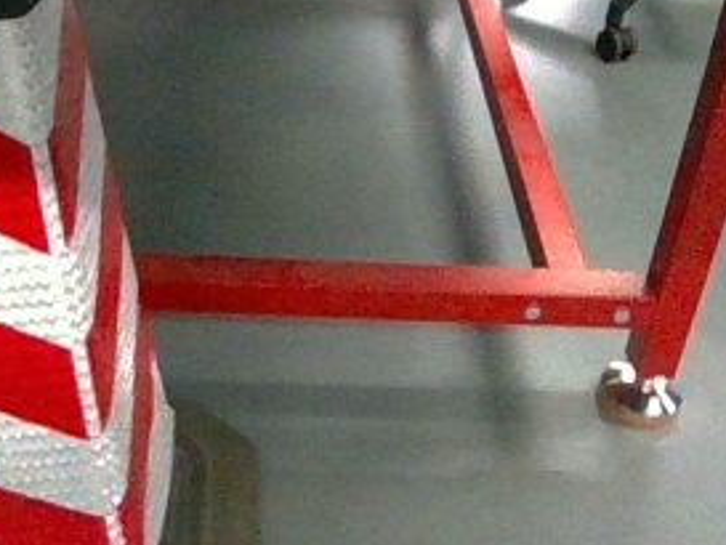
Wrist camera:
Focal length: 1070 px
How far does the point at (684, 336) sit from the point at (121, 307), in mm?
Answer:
527 mm
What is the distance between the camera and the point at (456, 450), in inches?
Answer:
38.4 in
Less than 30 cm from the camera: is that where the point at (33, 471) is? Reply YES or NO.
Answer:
NO
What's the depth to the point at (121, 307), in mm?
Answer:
694 mm
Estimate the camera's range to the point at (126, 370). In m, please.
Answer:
0.705 m
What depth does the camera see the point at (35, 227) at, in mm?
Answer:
570 mm
